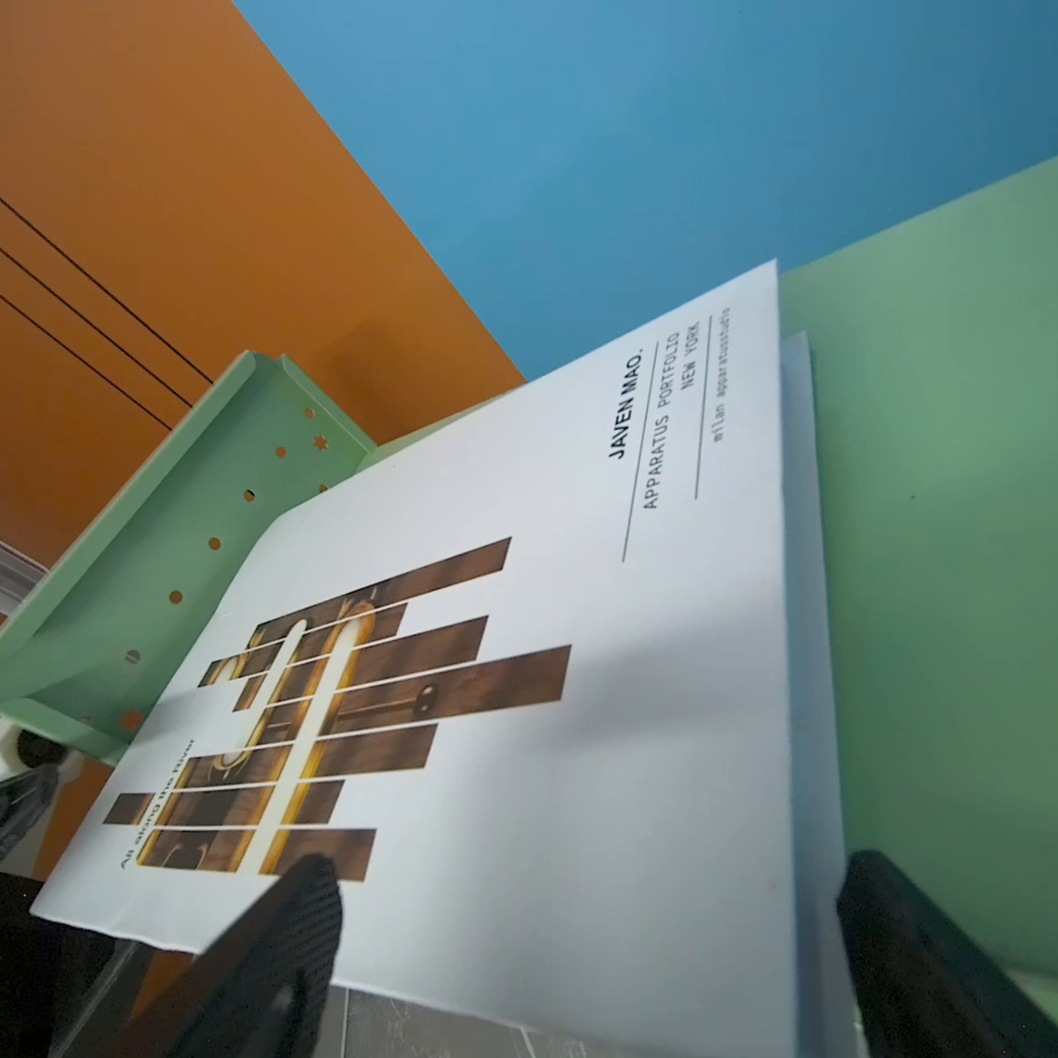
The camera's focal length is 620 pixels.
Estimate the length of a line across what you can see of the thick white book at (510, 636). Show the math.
Actual size: about 17.0 cm
Endpoints: (440, 1008), (561, 368)
Size in the image = sqrt((561 - 440)^2 + (1008 - 368)^2) = 651 px
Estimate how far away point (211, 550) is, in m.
0.31
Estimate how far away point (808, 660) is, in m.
0.12
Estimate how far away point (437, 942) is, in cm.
11.3
